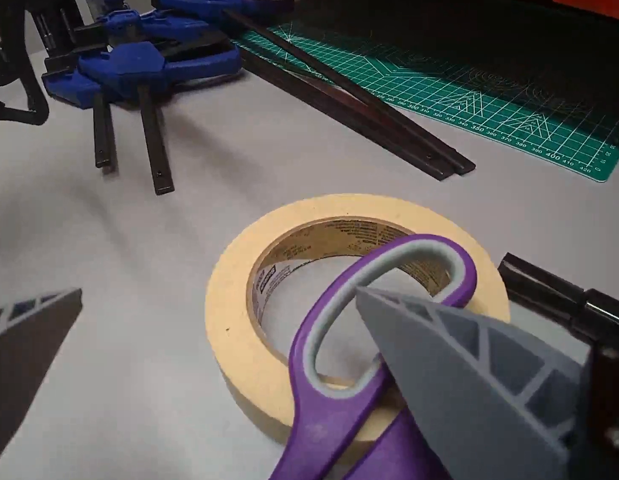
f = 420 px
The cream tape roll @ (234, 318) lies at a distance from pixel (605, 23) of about 48 cm.
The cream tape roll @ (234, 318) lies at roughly 16 cm from the camera.
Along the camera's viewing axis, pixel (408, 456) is 12 cm out.
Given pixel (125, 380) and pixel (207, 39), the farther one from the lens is pixel (207, 39).
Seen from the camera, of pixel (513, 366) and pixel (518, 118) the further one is pixel (518, 118).
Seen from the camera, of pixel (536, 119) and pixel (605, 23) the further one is pixel (605, 23).
